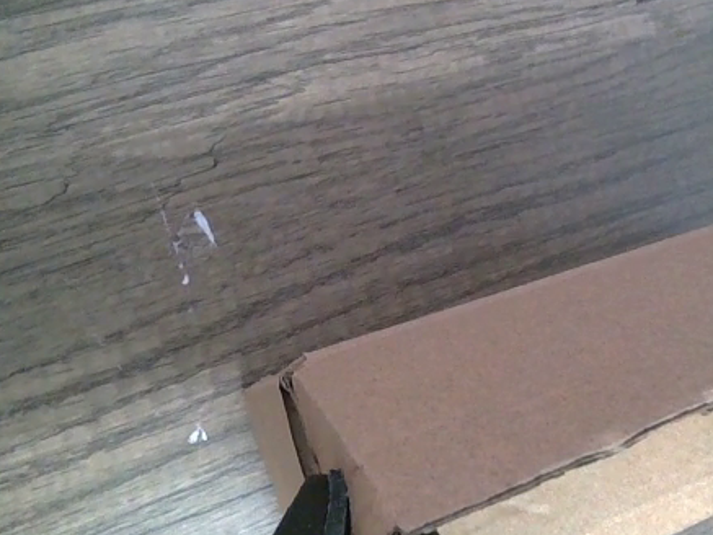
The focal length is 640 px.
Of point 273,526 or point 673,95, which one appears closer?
point 273,526

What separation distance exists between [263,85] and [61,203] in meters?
0.073

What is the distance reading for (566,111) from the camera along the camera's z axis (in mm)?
237

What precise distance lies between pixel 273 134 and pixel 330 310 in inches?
2.37

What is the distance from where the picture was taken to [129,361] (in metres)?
0.189

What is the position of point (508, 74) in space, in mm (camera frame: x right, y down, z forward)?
(55, -70, 233)

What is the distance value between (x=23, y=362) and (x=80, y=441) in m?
0.028

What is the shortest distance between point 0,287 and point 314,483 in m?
0.139

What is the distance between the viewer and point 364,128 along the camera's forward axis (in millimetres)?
217

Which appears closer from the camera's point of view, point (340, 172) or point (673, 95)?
point (340, 172)

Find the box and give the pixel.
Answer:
[573, 372]

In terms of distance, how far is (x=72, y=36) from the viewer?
197mm

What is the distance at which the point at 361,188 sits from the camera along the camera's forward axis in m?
0.213

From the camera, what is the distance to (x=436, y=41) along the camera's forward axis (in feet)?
0.746

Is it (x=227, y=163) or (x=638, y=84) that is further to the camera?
(x=638, y=84)

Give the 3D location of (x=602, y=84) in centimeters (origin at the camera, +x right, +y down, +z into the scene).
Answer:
(9.3, -6.9, 24.3)

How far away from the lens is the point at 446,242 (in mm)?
219

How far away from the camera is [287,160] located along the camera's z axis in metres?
0.209
